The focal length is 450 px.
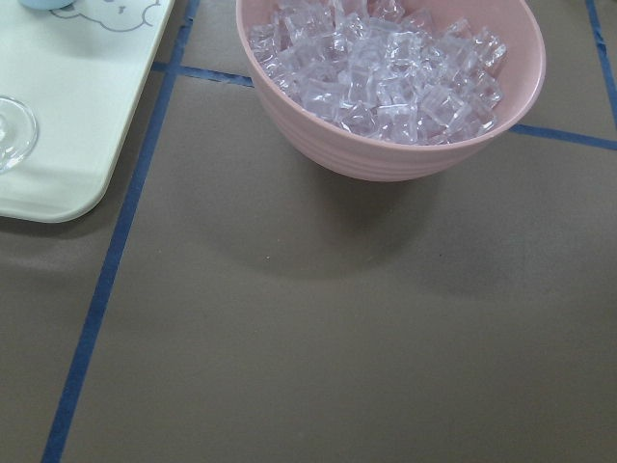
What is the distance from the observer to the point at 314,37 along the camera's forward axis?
31.9 cm

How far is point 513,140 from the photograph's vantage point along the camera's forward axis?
383mm

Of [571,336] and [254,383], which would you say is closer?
[254,383]

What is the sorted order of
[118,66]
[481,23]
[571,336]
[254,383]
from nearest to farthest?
[254,383], [571,336], [481,23], [118,66]

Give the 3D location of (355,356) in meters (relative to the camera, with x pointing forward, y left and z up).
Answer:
(0.292, -0.030, -0.080)

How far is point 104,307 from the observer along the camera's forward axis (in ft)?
0.936

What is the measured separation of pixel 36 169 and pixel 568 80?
46.2cm

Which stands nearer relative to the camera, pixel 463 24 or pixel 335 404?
pixel 335 404

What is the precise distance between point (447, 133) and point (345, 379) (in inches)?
6.94

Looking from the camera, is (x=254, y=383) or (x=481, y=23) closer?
(x=254, y=383)

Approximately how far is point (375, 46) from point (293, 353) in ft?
0.726

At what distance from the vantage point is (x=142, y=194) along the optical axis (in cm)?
32.1

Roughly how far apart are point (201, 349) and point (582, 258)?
290 mm

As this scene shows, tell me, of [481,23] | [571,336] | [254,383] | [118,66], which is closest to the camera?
[254,383]

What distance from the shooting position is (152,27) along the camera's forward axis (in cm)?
38.5

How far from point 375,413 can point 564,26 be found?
0.428 m

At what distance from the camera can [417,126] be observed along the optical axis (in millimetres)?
298

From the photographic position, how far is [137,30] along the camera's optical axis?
38.1 centimetres

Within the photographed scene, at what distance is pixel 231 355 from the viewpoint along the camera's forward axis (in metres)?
0.283

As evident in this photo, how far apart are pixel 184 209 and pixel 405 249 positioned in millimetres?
162

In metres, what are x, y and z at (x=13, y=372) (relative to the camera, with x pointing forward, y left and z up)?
(0.264, 0.174, -0.082)

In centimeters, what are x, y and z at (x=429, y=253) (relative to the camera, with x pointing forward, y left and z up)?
(33.0, -8.8, -1.4)

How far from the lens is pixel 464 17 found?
34.9 centimetres
